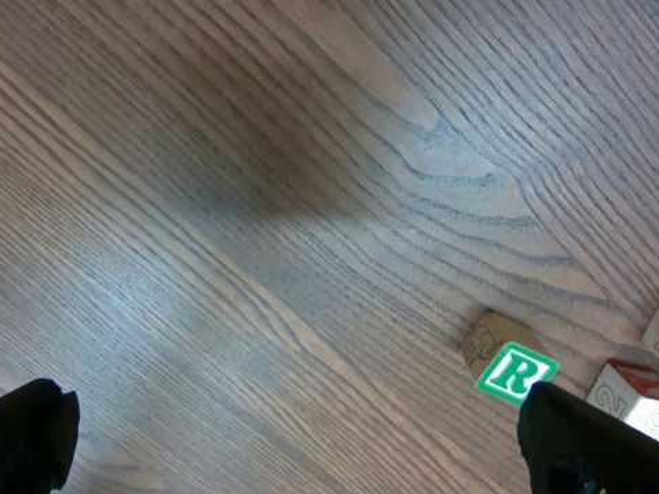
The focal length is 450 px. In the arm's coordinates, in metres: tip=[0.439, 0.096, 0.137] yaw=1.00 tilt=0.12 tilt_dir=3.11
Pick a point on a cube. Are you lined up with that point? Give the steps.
Cube: pixel (633, 392)
Where the gripper would land: (299, 218)
Offset right in the image ≈ 0.171 m
Offset up in the image ≈ -0.078 m
Image right, in the arm's axes = (cos(yaw), sin(yaw)) = (cos(1.00), sin(1.00)) = (0.540, 0.841)
Image up, in the arm's axes = (-sin(yaw), cos(yaw)) = (-0.841, 0.540)
Move = offset right × image right + offset up × image up = 0.171 × (0.540, 0.841) + (-0.078) × (-0.841, 0.540) = (0.158, 0.102) m
New position = tip + move = (0.439, 0.096) + (0.158, 0.102) = (0.597, 0.198) m
Distance to move = √(0.158² + 0.102²) = 0.188 m
Lined up (within 0.02 m)? 0.188 ≥ 0.02, so no
